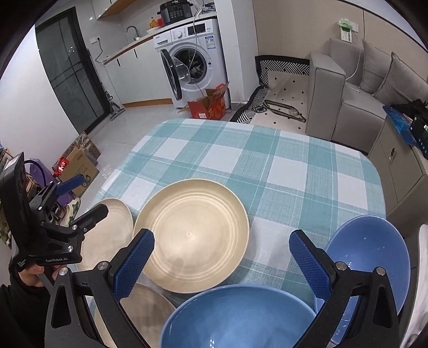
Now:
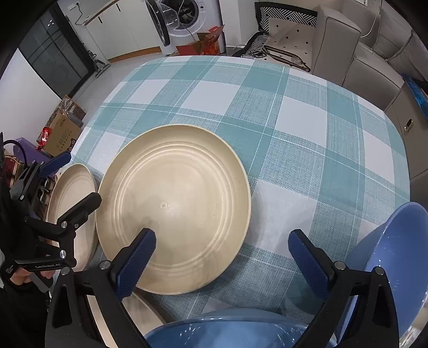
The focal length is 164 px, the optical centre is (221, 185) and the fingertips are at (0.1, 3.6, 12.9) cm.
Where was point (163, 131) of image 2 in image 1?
[188, 183]
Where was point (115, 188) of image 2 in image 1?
[149, 222]
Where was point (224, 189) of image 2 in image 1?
[231, 223]
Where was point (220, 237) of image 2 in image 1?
[228, 255]
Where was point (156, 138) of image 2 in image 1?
[182, 188]
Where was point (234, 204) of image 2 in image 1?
[238, 233]
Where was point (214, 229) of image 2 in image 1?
[224, 250]
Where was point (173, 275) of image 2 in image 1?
[194, 280]
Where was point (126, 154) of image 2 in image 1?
[158, 197]
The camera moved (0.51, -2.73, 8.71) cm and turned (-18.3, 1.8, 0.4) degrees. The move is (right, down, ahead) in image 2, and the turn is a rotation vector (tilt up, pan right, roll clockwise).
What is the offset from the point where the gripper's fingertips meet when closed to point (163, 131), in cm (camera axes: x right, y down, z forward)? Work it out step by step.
Match in image 1: (188, 183)
Lens distortion: too large to triangulate
Depth by eye ≈ 19.8 cm
Right of the camera ≈ -7.7 cm
Down from the camera ≈ -7.1 cm
From the fingertips = (right, down, depth) - fingertips = (-7.7, -7.1, 19.8) - (0.1, 3.6, 12.9) = (-7.8, -10.7, 6.9) cm
Would closing now pinch that exact spot? no
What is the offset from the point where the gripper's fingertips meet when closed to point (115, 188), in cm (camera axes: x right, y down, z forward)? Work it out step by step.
Match in image 1: (149, 222)
Lens distortion: too large to triangulate
Depth by eye ≈ 19.3 cm
Right of the camera ≈ -14.8 cm
Down from the camera ≈ 0.4 cm
From the fingertips = (right, down, depth) - fingertips = (-14.8, 0.4, 19.3) - (0.1, 3.6, 12.9) = (-14.9, -3.2, 6.4) cm
Would closing now pinch that exact spot? no
